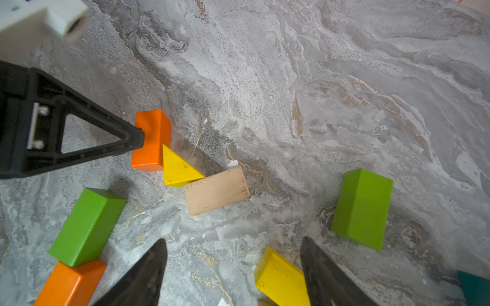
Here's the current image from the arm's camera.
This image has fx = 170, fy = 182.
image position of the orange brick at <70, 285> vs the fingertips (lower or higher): lower
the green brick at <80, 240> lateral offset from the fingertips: left: 14.5 cm
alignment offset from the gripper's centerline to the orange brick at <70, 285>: left: 14.6 cm, down: 7.9 cm
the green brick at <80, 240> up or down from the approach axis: down
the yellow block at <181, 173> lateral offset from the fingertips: left: 5.5 cm
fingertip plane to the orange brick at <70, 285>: 2.2 cm
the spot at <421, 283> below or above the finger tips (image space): below
